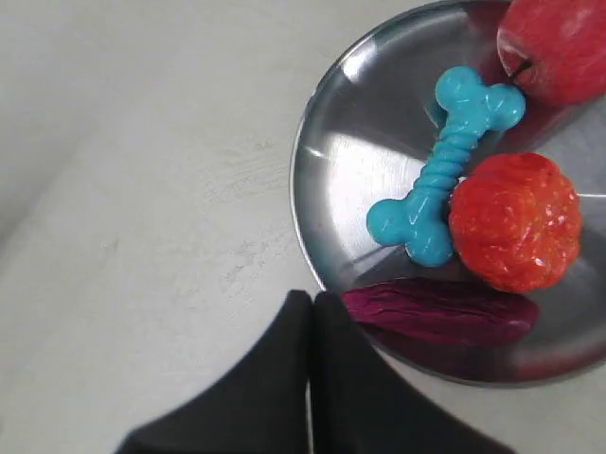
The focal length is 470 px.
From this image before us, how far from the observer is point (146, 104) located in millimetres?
354

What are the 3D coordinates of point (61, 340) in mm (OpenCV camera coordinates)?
(-168, 92, 328)

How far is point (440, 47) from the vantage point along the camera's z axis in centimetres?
32.9

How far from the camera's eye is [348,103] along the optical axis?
0.33m

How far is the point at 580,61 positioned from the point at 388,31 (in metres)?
0.12

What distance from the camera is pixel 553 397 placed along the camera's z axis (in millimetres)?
293

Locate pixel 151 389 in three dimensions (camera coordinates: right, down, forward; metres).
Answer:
(-0.101, 0.122, 0.316)

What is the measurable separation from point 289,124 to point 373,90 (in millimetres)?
65

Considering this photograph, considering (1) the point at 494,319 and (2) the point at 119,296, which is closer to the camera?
(1) the point at 494,319

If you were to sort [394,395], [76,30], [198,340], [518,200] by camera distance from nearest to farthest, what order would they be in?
[394,395] < [518,200] < [198,340] < [76,30]

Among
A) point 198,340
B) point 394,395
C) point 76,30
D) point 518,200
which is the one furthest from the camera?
point 76,30

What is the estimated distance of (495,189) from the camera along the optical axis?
0.837ft

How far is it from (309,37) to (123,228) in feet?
0.64

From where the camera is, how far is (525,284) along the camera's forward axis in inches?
10.22

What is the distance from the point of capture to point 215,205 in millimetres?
335

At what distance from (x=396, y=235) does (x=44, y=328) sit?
0.25 meters

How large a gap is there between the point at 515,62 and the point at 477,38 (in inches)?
1.40

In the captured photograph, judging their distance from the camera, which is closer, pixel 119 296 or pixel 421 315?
pixel 421 315

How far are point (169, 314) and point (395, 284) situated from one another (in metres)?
0.16

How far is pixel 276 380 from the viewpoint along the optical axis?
74 mm

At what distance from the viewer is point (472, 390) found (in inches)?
11.74

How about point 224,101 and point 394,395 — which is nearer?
point 394,395

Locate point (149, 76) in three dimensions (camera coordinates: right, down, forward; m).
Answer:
(-0.117, -0.100, 0.358)
